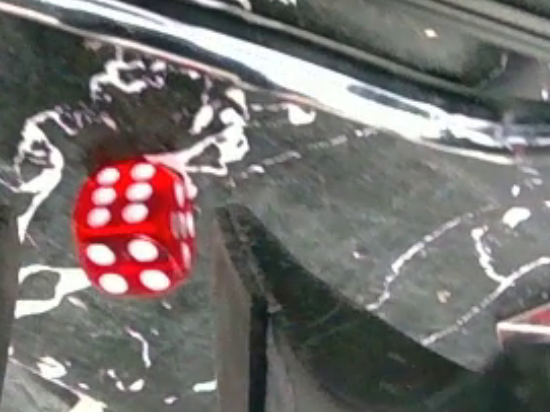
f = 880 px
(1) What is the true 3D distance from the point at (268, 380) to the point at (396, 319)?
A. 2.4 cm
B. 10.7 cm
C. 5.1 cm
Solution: B. 10.7 cm
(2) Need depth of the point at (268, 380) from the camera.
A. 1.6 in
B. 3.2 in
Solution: B. 3.2 in
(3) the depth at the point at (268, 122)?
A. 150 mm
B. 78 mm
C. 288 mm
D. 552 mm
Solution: A. 150 mm
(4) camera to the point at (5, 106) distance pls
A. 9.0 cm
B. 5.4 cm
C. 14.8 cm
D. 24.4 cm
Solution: C. 14.8 cm
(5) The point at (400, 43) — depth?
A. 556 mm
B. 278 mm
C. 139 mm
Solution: C. 139 mm
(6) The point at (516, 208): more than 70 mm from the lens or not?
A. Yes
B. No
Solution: A. Yes
